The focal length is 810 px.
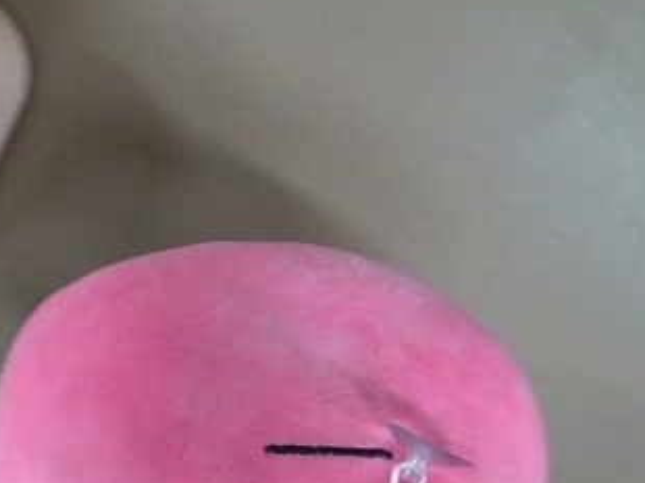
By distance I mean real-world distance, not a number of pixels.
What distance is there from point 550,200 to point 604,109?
0.057 metres

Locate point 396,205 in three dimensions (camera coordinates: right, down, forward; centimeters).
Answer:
(4.4, -2.0, 49.4)

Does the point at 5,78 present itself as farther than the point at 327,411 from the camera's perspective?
Yes

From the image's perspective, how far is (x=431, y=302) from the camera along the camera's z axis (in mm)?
234

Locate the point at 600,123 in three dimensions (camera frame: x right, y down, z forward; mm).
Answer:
(155, -64, 472)

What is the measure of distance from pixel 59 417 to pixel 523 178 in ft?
1.116

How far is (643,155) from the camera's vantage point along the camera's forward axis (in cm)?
47.2

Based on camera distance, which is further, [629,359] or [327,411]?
[629,359]

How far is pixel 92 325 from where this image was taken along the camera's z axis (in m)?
0.226

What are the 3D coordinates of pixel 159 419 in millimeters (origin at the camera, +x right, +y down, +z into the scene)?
(-42, 46, 203)

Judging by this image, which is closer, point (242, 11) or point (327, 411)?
point (327, 411)

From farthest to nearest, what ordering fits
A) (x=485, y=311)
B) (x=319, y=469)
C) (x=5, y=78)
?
(x=485, y=311) > (x=5, y=78) > (x=319, y=469)

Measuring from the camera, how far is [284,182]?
0.501m

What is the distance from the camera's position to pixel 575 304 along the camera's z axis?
0.488 meters

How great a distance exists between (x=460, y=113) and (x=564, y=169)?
6.8 centimetres

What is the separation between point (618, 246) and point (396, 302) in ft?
0.960

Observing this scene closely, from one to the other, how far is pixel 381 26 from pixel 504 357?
29.3 centimetres

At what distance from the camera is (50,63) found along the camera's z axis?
509 millimetres

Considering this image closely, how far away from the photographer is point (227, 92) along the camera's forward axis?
1.633ft

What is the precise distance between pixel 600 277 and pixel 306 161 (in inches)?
7.34

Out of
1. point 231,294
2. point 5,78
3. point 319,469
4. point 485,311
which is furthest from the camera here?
point 485,311

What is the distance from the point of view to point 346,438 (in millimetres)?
200

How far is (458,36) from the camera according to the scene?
1.563 ft
